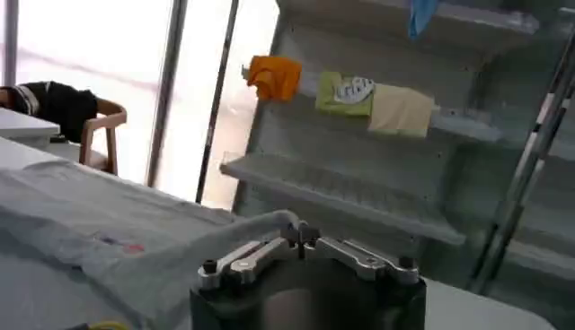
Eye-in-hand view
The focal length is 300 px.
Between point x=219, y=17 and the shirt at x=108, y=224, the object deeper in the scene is point x=219, y=17.
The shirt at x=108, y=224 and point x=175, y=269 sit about 5.9 inches from each other.
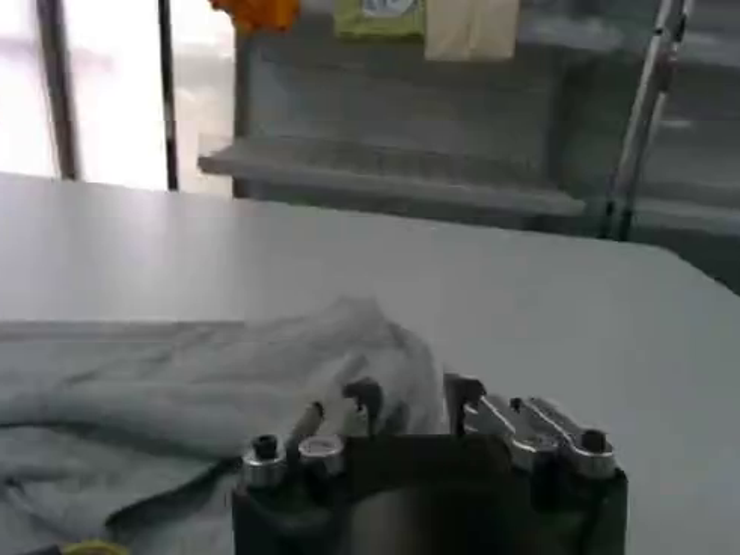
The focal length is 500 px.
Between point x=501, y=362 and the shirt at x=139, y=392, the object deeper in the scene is point x=501, y=362.
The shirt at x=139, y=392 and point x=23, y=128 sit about 78.4 inches from each other.
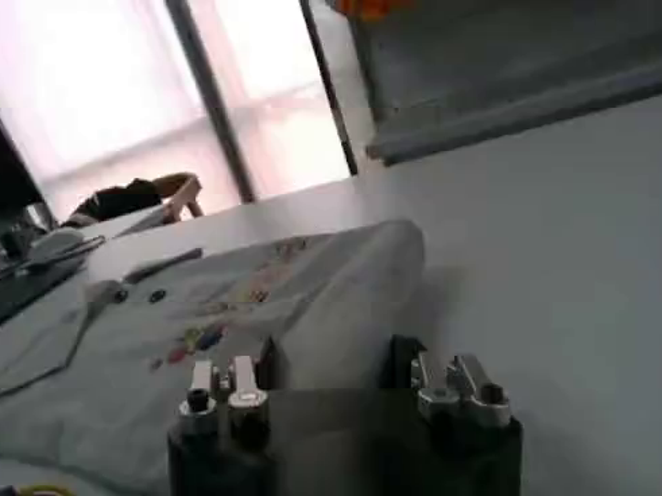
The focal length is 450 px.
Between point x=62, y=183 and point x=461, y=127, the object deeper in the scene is point x=62, y=183.
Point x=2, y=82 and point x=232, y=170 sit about 48.7 inches from each other.
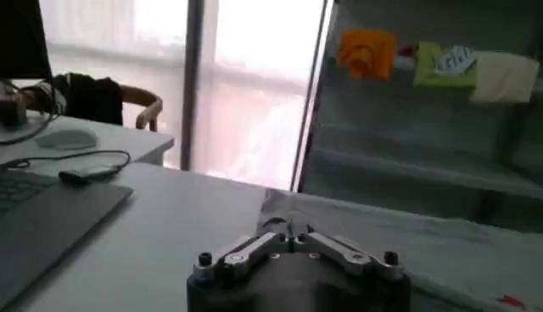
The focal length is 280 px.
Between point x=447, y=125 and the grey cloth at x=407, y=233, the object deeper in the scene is point x=447, y=125.
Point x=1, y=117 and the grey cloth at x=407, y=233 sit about 32.1 inches from each other.
